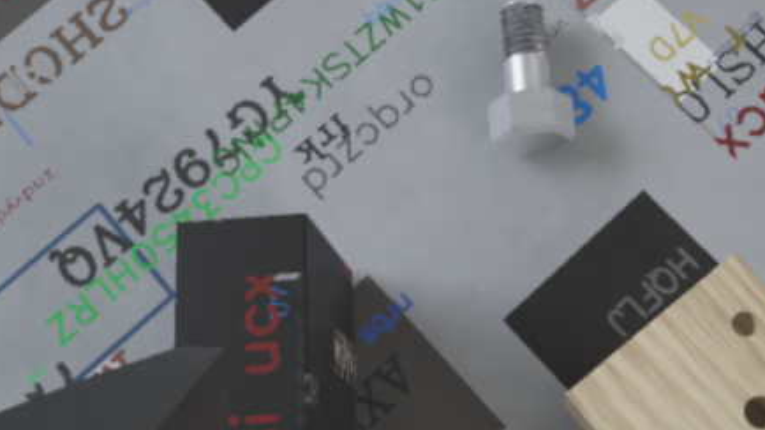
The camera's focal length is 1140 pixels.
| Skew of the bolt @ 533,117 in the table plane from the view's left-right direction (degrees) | 88 |
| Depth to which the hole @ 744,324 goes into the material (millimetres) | 6 |
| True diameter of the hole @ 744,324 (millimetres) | 8 |
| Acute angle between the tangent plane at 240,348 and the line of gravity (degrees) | 90 |
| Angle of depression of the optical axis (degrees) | 73 |
